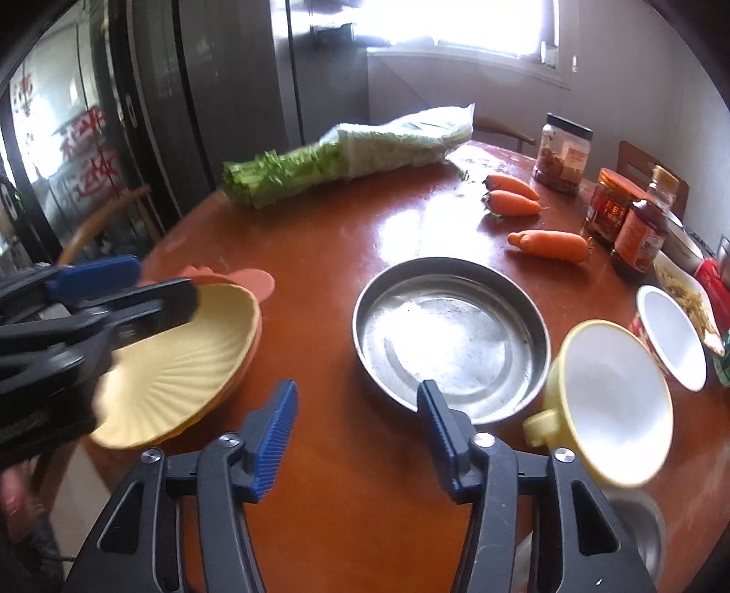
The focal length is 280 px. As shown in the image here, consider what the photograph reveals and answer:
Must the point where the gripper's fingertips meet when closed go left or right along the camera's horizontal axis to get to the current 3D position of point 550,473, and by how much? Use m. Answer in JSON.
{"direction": "right", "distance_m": 0.057}

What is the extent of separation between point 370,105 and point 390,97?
0.11 meters

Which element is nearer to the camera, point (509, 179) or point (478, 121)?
point (509, 179)

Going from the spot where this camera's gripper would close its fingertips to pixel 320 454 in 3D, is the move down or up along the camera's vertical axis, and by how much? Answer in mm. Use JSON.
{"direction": "down", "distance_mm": 46}

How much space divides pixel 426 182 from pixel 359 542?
415 millimetres

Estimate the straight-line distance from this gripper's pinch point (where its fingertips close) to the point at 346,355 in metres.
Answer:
0.06

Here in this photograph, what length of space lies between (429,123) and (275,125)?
0.59 meters

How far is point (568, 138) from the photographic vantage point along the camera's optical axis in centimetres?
31.0

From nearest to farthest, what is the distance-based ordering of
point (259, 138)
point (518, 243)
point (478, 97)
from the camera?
1. point (518, 243)
2. point (259, 138)
3. point (478, 97)

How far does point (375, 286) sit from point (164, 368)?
0.17 meters

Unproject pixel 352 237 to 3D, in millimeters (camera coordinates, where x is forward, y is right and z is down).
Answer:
(280, -8, -76)

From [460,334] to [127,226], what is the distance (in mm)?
1771

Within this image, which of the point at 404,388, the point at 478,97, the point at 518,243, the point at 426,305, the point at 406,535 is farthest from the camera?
the point at 478,97

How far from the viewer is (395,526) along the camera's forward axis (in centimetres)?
11.9

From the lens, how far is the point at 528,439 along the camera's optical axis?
0.12m

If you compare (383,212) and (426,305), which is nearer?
(426,305)

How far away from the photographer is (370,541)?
113 millimetres

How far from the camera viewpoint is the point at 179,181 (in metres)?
1.14

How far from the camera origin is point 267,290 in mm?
195

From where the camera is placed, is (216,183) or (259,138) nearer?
(259,138)

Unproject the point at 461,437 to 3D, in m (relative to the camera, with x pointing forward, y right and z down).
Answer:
(0.080, 0.032, 0.040)

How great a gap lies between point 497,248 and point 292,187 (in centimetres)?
24.7

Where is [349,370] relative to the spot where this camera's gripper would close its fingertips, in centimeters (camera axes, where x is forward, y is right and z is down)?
(5.5, -0.8, 0.2)

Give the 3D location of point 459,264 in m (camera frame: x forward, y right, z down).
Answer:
(0.220, 0.082, -0.039)

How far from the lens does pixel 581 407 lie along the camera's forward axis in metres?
0.15

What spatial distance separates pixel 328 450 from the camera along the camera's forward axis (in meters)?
0.15

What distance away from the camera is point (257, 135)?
0.77m
